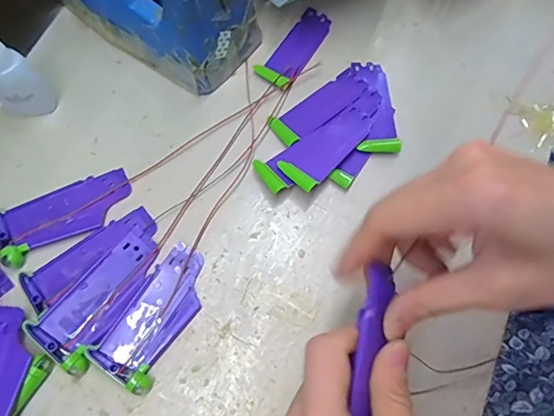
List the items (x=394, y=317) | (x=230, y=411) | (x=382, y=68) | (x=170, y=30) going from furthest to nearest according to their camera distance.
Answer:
(x=382, y=68)
(x=170, y=30)
(x=230, y=411)
(x=394, y=317)

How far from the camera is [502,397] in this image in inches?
15.13

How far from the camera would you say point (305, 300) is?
0.305 m

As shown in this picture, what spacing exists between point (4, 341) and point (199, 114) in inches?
7.74

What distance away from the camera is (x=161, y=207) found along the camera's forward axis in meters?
0.322

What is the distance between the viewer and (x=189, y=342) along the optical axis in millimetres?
293

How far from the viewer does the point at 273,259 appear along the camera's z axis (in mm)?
315

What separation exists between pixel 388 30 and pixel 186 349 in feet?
0.951

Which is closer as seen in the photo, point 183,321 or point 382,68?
point 183,321

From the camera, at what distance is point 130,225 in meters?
0.315

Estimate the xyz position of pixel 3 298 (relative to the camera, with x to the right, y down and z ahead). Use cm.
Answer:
(-17.3, 5.7, 29.6)

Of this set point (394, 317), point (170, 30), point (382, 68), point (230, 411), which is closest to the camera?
point (394, 317)

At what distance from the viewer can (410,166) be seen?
339mm

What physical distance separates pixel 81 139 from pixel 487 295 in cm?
28.9

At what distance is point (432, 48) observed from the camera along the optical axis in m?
0.380

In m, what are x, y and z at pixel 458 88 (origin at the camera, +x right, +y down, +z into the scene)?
(0.144, -0.094, 0.370)

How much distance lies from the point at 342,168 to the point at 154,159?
0.135 metres

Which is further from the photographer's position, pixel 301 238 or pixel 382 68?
pixel 382 68

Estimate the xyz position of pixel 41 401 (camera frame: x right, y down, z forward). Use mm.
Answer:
(-141, 116, 277)

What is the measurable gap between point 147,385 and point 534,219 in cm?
22.8

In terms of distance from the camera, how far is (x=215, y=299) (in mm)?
304

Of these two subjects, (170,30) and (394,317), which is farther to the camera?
(170,30)

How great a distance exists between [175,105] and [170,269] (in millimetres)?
127
